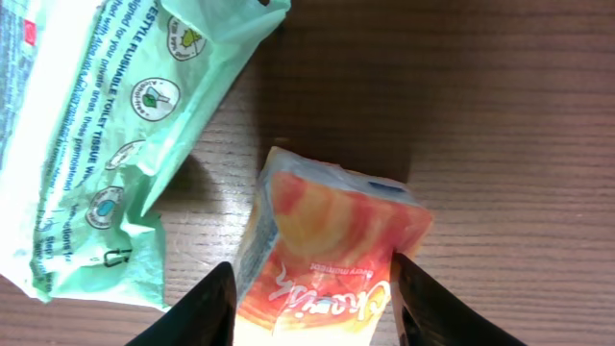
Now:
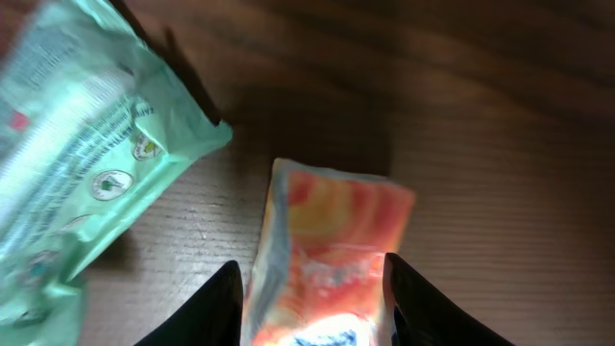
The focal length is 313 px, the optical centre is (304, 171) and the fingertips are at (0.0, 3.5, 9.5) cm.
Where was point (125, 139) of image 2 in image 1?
[152, 26]
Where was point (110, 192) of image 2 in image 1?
[157, 110]
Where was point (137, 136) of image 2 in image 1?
[168, 22]
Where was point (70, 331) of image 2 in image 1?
[154, 268]
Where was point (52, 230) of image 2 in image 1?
[104, 160]
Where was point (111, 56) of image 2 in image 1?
out of view
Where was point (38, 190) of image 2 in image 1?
[74, 111]
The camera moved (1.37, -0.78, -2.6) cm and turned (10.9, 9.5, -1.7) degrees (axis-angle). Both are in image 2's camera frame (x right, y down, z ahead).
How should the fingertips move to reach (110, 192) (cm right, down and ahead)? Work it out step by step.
In image 1: (157, 110)
Lens distortion: small
Corrected for the turn = (157, 110) rotated by (-10.9, -9.5, 1.7) degrees = (93, 162)
Parallax in y = 162 - 192 = -30 px
Pixels from centre = 162 - 171 = -9 px
Depth = (focal length * move down - pixels from centre * move ahead) / parallax = (313 * (-0.78) - (-9) * (-2.6)) / (-30) = (-244.14 - 23.4) / (-30) = -267.54 / (-30) = 8.9 cm
Right of the camera = (x - centre x) * depth / focal length = (110 - 304) * 8.9 / 313 = -5.5 cm
Down from the camera = (y - centre y) * depth / focal length = (192 - 171) * 8.9 / 313 = 0.6 cm
From the fingertips = (right, down, depth) - fingertips = (-5.5, 0.6, 8.9) - (0.0, 3.5, 9.5) = (-5.5, -2.9, -0.6) cm
Between the fingers? no
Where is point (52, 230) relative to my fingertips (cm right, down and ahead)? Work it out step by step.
In image 1: (104, 160)
Lens distortion: small
Corrected for the turn = (104, 160) rotated by (-10.9, -9.5, 1.7) degrees = (18, 215)
Parallax in x = 18 - 52 = -34 px
Pixels from centre = 18 - 304 = -286 px
Depth = (focal length * move right - pixels from centre * move ahead) / parallax = (313 * 1.37 - (-286) * (-2.6)) / (-34) = (428.81 - 743.6) / (-34) = -314.79 / (-34) = 9.3 cm
Right of the camera: about -7.6 cm
Down from the camera: about 1.8 cm
From the fingertips = (right, down, depth) - fingertips = (-7.6, 1.8, 9.3) - (0.0, 3.5, 9.5) = (-7.6, -1.7, -0.2) cm
Between the fingers? no
